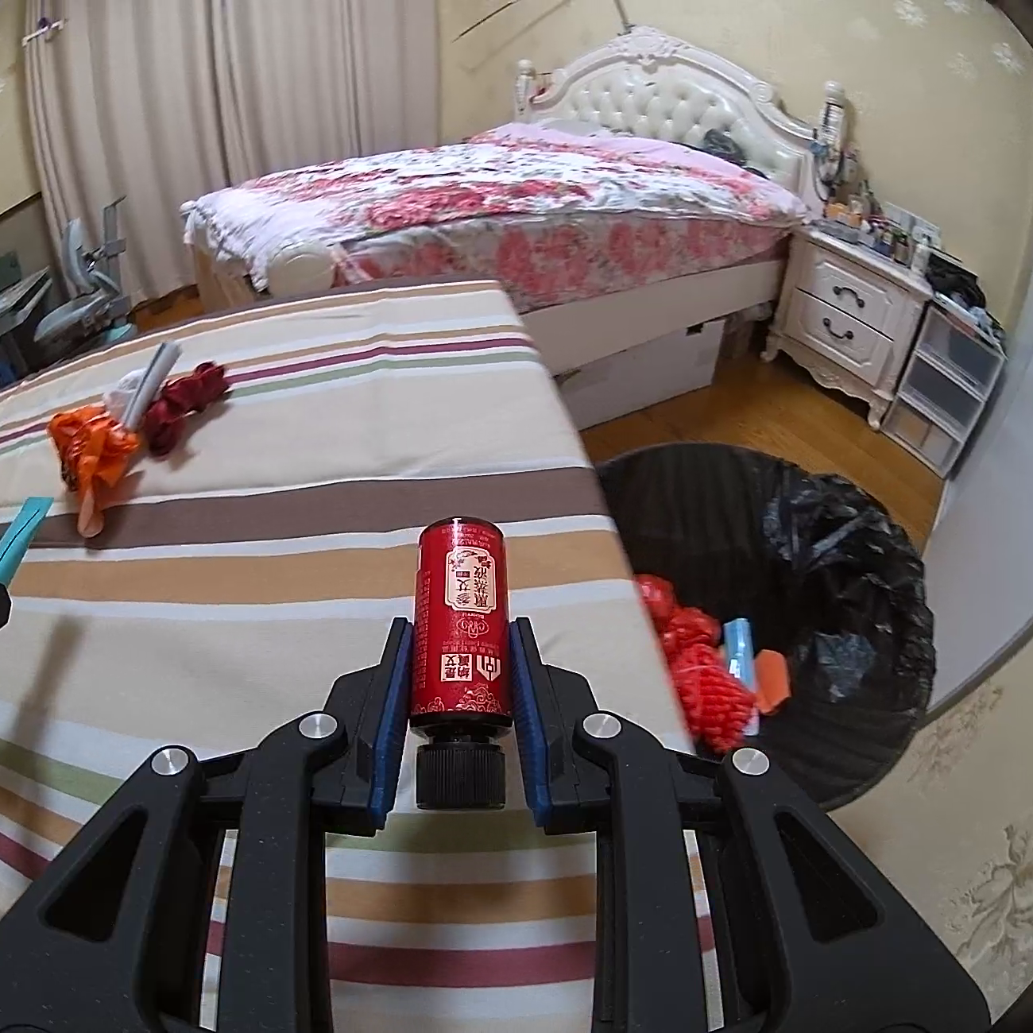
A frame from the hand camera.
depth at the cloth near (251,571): 18 centimetres
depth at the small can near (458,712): 10 centimetres
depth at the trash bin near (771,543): 30 centimetres
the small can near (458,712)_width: 2 centimetres
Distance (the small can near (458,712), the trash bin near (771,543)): 31 centimetres
